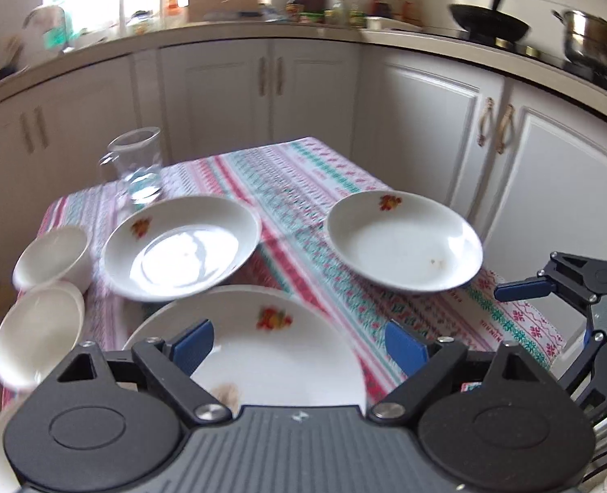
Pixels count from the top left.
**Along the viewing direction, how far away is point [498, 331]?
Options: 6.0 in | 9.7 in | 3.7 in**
9.7 in

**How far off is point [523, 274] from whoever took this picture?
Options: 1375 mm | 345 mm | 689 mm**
689 mm

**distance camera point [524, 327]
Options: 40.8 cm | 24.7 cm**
24.7 cm

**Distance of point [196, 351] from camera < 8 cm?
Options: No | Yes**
No

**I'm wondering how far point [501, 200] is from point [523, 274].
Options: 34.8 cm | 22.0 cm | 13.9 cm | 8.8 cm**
22.0 cm

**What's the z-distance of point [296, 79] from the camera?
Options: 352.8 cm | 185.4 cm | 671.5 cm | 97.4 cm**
97.4 cm

